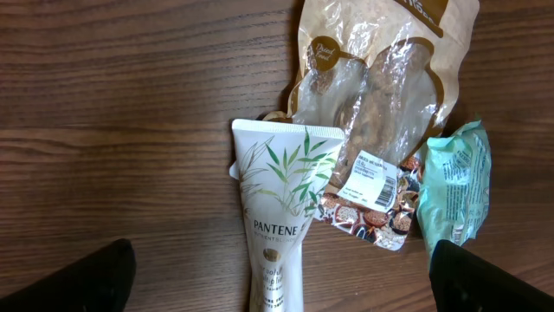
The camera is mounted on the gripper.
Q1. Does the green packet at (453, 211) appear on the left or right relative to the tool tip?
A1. right

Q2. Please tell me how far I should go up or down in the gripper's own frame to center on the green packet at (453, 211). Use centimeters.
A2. down 7.6 cm

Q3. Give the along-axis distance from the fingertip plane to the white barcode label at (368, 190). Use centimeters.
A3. around 11.3 cm

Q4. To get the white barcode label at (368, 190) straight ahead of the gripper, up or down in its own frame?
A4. down

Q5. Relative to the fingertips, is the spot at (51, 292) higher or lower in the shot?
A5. lower

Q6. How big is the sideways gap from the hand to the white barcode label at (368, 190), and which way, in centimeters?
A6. right 7.0 cm

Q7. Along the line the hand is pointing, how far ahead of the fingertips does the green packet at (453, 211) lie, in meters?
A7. around 0.124 m

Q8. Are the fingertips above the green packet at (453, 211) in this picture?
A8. no

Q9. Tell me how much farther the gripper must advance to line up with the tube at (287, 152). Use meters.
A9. around 0.110 m

